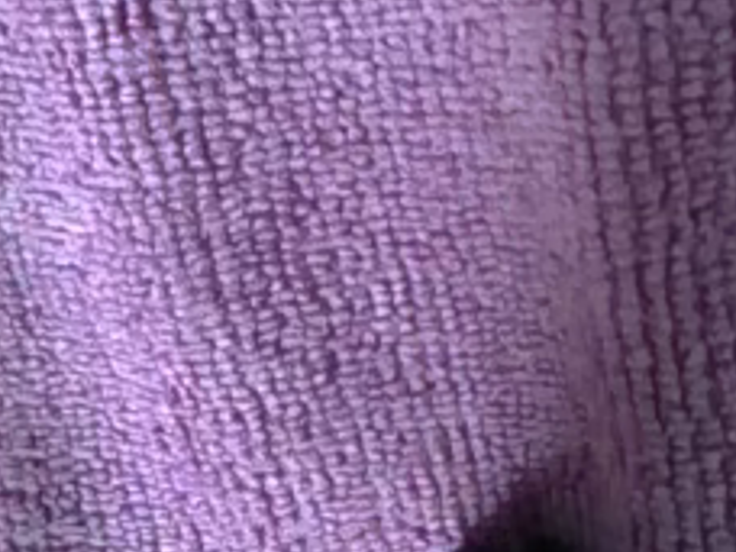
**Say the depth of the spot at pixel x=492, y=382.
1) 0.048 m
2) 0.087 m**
2) 0.087 m

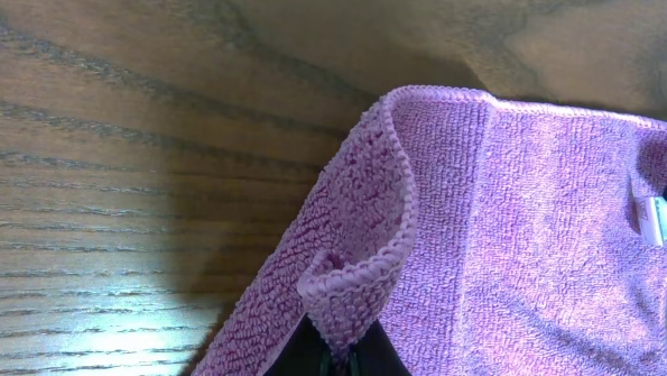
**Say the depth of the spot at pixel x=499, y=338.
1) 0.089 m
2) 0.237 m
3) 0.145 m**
3) 0.145 m

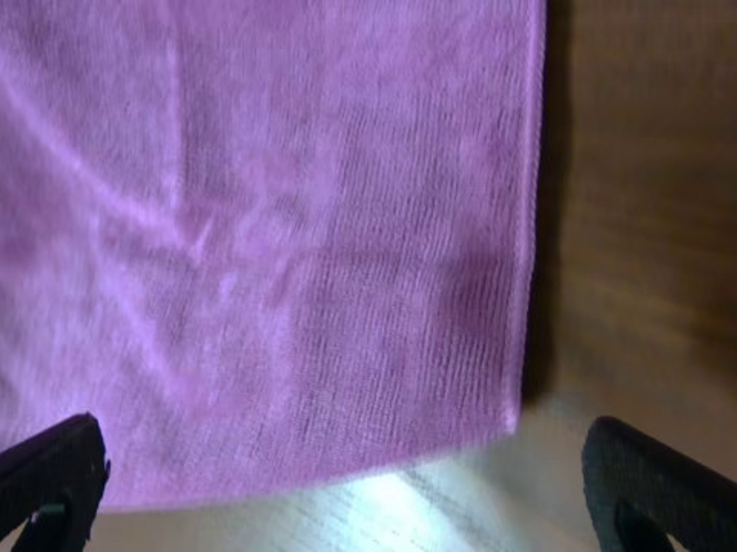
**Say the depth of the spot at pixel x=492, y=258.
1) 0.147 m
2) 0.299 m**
1) 0.147 m

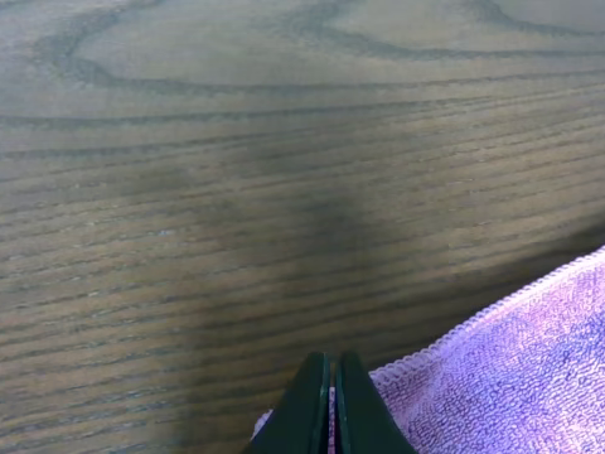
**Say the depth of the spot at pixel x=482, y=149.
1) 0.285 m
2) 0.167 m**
2) 0.167 m

